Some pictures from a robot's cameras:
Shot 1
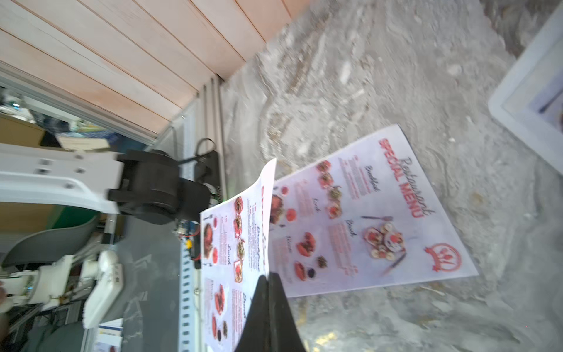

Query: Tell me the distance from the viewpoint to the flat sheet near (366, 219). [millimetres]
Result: The distance from the camera to the flat sheet near (366, 219) is 206 millimetres.
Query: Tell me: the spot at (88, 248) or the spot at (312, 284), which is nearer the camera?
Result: Looking at the spot at (88, 248) and the spot at (312, 284), what sits nearer the lens is the spot at (312, 284).
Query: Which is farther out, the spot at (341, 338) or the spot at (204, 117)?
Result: Given the spot at (341, 338) and the spot at (204, 117), the farther one from the lens is the spot at (204, 117).
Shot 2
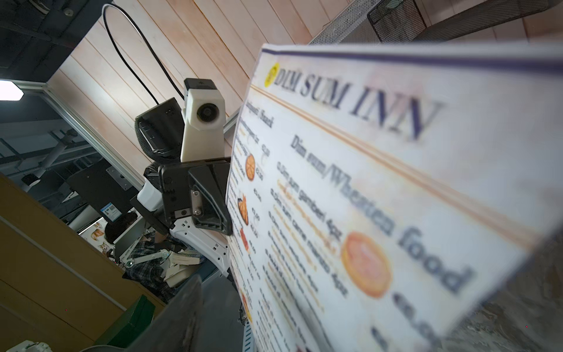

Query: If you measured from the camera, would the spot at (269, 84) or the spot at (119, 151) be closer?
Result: For the spot at (269, 84) versus the spot at (119, 151), closer to the camera is the spot at (269, 84).
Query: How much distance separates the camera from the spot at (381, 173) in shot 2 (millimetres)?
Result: In camera coordinates, the spot at (381, 173) in shot 2 has a depth of 48 millimetres.
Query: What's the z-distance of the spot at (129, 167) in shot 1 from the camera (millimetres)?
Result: The spot at (129, 167) in shot 1 sits 239 millimetres from the camera.
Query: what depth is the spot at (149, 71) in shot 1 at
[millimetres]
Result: The estimated depth of the spot at (149, 71) in shot 1 from the camera is 472 millimetres.
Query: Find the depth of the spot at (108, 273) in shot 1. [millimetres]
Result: From the lens, the spot at (108, 273) in shot 1 is about 492 millimetres away.
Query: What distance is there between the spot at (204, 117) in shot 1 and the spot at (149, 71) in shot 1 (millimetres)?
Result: The straight-line distance between the spot at (204, 117) in shot 1 and the spot at (149, 71) in shot 1 is 165 millimetres.
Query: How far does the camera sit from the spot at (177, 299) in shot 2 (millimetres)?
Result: From where the picture was taken, the spot at (177, 299) in shot 2 is about 76 millimetres away.
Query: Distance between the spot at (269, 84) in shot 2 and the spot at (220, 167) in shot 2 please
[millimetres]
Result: Going straight from the spot at (269, 84) in shot 2 to the spot at (220, 167) in shot 2 covers 128 millimetres.
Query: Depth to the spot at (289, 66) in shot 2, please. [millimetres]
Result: The spot at (289, 66) in shot 2 is at a depth of 73 millimetres.
